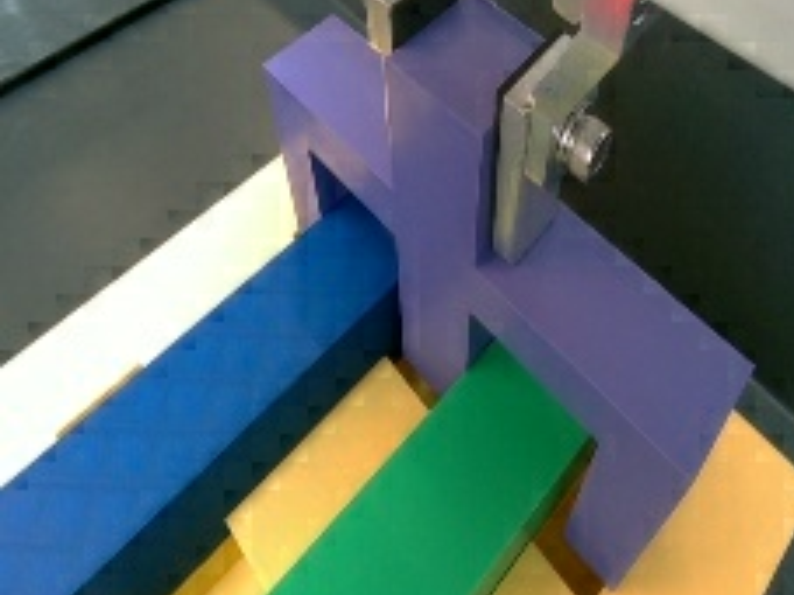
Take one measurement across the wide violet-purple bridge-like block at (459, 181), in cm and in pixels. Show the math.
True size ≈ 15.5 cm
Edge pixels: (333, 20), (692, 476)
Size in the image = √((692 − 333)² + (476 − 20)²) = 580 px
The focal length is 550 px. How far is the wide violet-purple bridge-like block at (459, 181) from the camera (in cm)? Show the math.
Distance from the camera = focal length × true size / size in the image = 550 × 15.5 / 580 = 14.7 cm
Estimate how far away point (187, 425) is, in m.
0.17
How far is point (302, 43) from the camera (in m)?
0.19
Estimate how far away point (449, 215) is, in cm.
13.9
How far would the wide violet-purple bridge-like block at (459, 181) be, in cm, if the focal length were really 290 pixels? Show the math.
Distance from the camera = focal length × true size / size in the image = 290 × 15.5 / 580 = 7.8 cm
